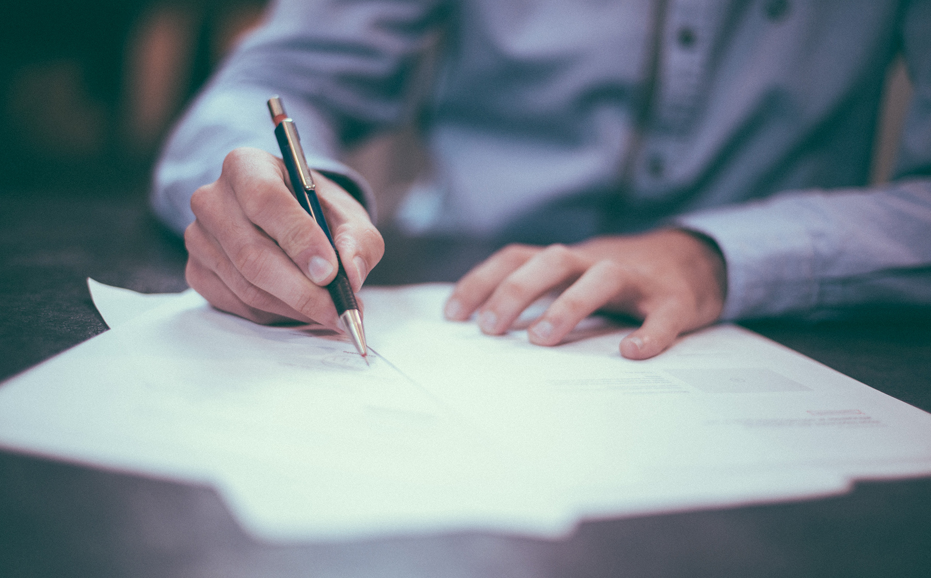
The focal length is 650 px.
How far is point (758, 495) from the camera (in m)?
0.191
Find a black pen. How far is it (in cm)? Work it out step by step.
Location: (316, 215)
Edges: (274, 96), (367, 358)
Apparent span = √((367 − 274)² + (358 − 96)²) = 278 px
True span ≈ 12.8 cm
Distance from the camera = focal length × true span / apparent span = 650 × 12.8 / 278 = 29.9 cm
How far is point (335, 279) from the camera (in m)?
0.273
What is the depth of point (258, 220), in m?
0.280
